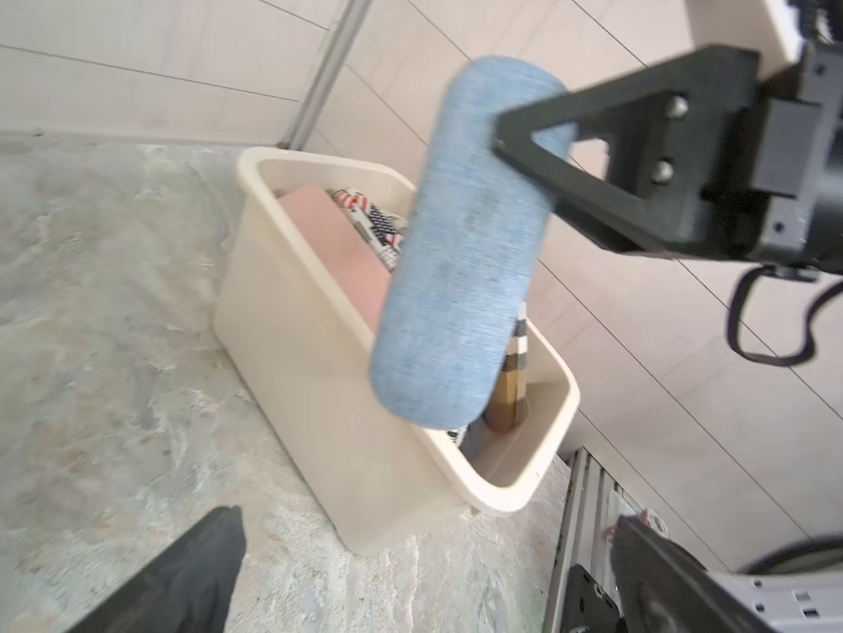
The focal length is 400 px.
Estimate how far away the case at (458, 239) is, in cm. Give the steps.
Physical size ≈ 5.6 cm
Endpoints: (409, 226), (536, 261)
Apparent size = sqrt((536 - 409)^2 + (261 - 226)^2) = 132 px
Depth = focal length * physical size / apparent size = 400 * 5.6 / 132 = 17.0 cm
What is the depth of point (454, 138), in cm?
16.4
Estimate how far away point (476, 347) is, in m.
0.168
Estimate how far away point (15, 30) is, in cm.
37.2
